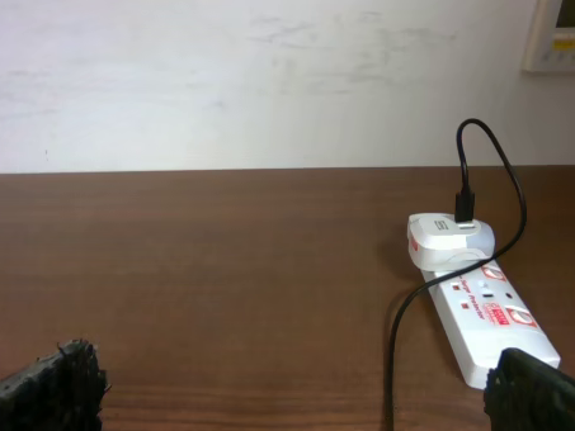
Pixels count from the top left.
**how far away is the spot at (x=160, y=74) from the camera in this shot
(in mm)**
Roughly 563mm.

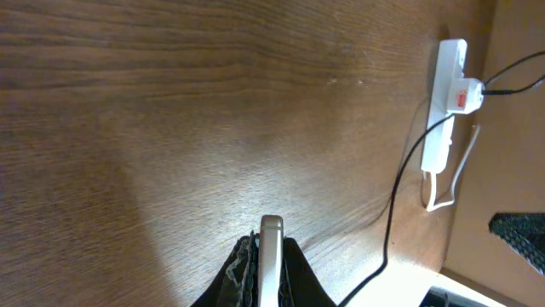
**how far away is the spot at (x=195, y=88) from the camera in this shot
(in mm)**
Roughly 146mm.

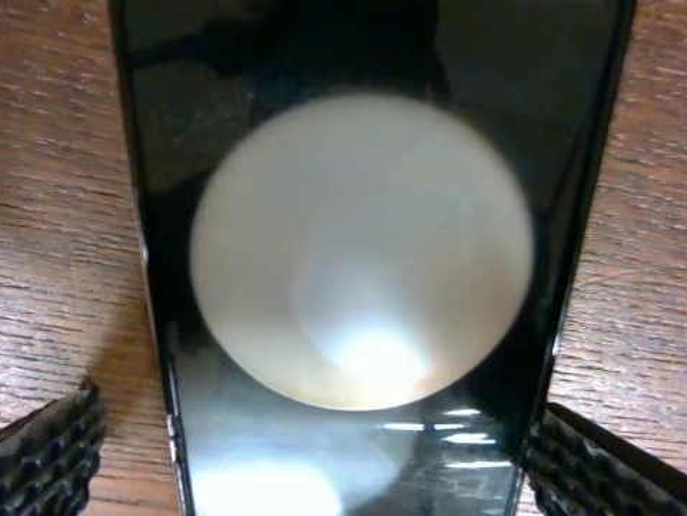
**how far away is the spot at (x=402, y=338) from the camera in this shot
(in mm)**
Roughly 85mm.

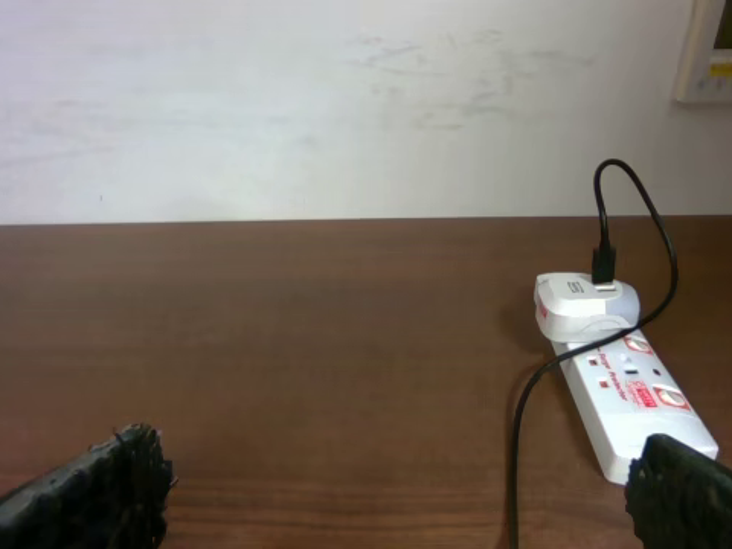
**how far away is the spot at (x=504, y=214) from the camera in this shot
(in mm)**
Roughly 615mm.

